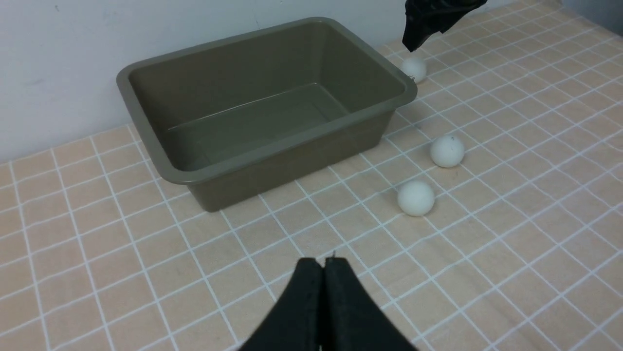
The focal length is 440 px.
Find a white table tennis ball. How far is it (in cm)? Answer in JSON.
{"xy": [416, 195], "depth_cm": 48.1}
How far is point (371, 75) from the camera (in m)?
0.567
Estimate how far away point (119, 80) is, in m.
0.524
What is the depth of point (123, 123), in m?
0.616
